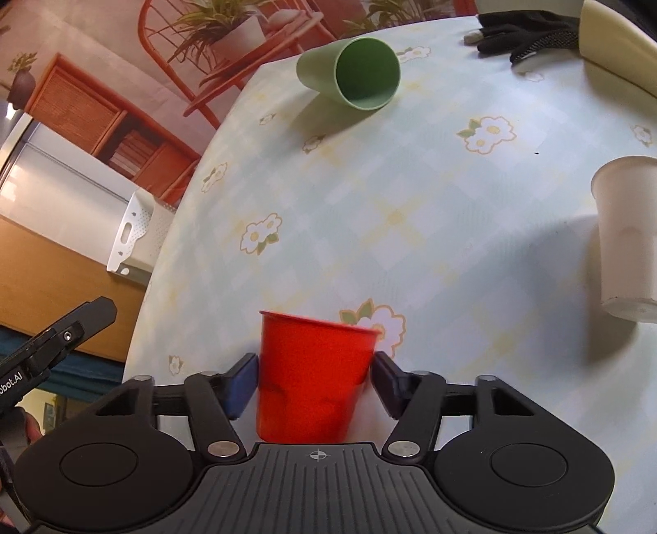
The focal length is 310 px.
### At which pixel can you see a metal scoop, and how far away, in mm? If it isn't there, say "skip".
skip

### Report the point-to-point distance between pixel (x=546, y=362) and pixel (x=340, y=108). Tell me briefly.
285 mm or so.

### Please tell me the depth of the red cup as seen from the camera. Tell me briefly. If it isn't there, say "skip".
Looks like 118 mm.

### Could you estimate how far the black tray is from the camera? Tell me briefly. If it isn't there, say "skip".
skip

